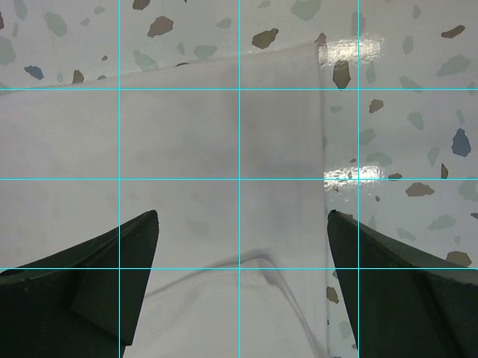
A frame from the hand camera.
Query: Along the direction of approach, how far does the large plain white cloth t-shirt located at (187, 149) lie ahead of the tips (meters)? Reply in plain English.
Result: Around 0.093 metres to go.
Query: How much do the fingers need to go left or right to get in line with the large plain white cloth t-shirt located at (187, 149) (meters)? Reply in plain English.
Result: Probably 0.046 metres left.
